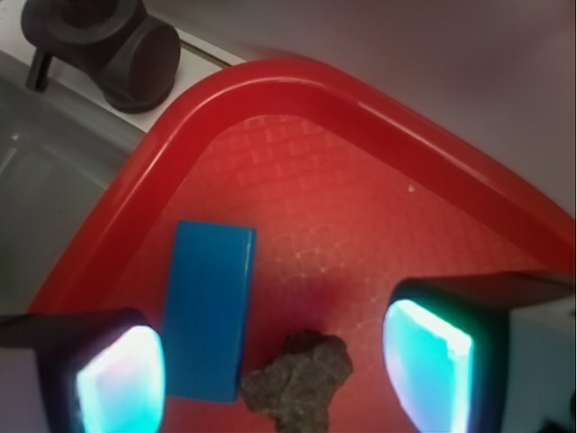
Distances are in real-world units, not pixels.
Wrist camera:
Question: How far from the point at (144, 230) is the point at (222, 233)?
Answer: 37 mm

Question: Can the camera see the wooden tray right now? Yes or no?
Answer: no

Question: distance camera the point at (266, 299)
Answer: 127 mm

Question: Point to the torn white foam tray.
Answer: no torn white foam tray in this image

